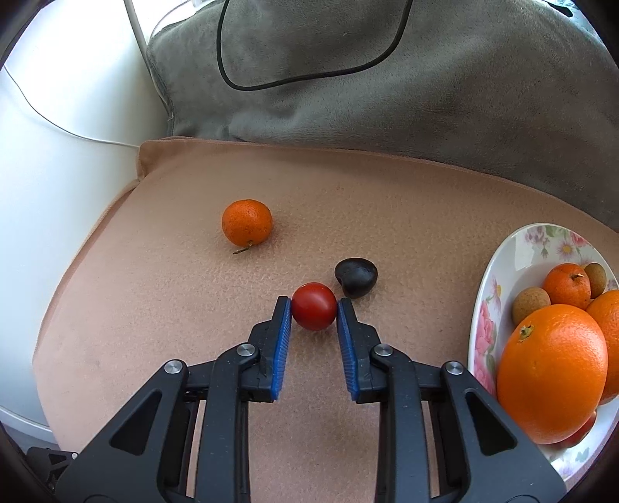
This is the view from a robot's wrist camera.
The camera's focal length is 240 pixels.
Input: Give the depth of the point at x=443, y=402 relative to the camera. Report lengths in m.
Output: The photo places the point at x=443, y=402 at a depth of 0.054 m.
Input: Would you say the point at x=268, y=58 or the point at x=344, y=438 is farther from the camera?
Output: Checking the point at x=268, y=58 against the point at x=344, y=438, the farther from the camera turns out to be the point at x=268, y=58.
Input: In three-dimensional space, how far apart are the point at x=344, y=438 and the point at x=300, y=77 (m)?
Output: The 3D distance between the point at x=344, y=438 and the point at x=300, y=77 comes to 0.219 m.
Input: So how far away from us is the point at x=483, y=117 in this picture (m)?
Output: The range from the camera to the point at x=483, y=117 is 0.120 m.
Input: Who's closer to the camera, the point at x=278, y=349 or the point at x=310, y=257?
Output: Between the point at x=278, y=349 and the point at x=310, y=257, the one closer to the camera is the point at x=278, y=349.
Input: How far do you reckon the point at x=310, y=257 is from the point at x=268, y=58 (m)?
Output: From the point at x=310, y=257 to the point at x=268, y=58 it is 0.176 m.
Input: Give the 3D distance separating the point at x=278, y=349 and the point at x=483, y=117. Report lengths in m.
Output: In the real scene, the point at x=278, y=349 and the point at x=483, y=117 are separated by 0.191 m, point to point.
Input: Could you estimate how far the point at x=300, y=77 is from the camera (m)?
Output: The depth at the point at x=300, y=77 is 0.134 m.
